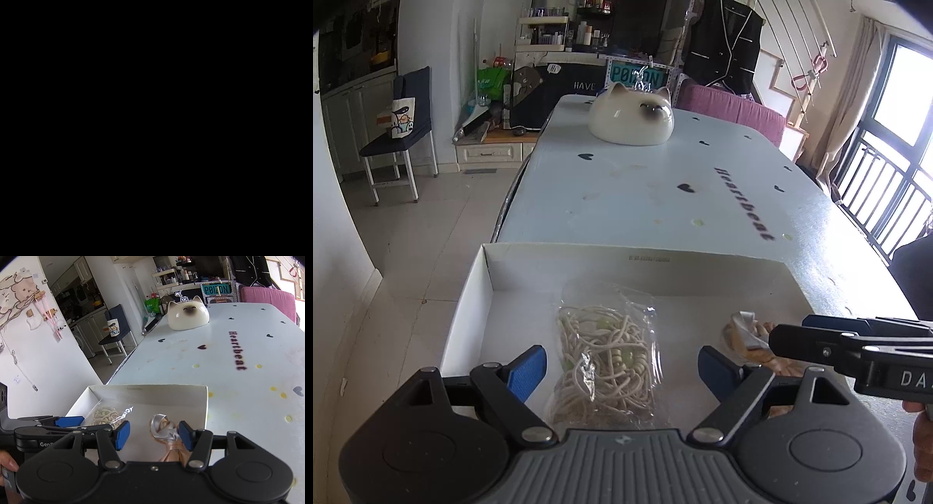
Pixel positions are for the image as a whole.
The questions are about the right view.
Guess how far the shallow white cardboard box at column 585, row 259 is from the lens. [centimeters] The camera is 22.1 cm from the shallow white cardboard box at column 585, row 259.
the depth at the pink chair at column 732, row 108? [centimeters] Estimated at 146.8 cm.
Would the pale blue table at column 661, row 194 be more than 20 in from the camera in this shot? no
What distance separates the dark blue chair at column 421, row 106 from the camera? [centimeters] Close to 118.6 cm.
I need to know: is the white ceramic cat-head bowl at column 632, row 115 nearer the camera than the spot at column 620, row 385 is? no
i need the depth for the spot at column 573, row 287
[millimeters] 225 mm.
